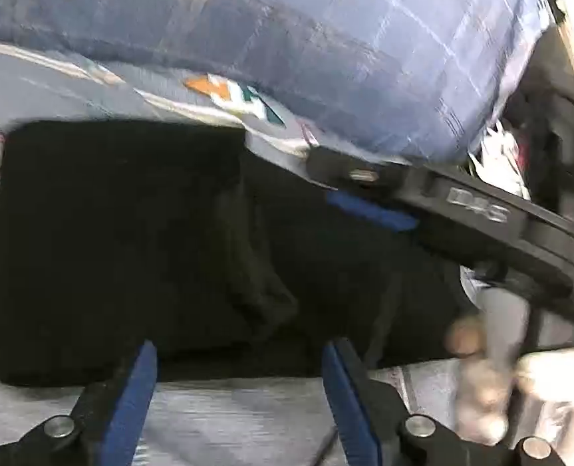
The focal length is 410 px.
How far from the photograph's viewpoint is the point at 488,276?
158 mm

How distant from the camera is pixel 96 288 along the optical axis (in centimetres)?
17.8

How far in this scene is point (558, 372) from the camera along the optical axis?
0.470 ft

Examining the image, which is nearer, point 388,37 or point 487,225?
point 487,225

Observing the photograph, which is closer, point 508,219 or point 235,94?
point 508,219

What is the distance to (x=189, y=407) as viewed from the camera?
0.182 metres

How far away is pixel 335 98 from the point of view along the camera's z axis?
0.487 m

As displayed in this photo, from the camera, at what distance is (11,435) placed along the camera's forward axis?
0.395 feet

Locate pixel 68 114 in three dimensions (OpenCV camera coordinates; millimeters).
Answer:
(-146, -82, 241)

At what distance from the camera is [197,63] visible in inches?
14.59

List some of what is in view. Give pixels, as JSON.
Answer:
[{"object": "black pants", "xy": [136, 259]}]

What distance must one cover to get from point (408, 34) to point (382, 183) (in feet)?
1.285

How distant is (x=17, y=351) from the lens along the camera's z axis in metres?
0.140

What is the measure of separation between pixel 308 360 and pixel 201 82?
0.940ft

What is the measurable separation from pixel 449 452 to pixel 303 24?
1.346ft

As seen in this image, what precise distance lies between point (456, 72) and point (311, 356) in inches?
20.44

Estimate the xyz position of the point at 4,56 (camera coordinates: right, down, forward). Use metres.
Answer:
(-0.211, -0.139, 0.237)

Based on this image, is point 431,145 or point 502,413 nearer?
point 502,413
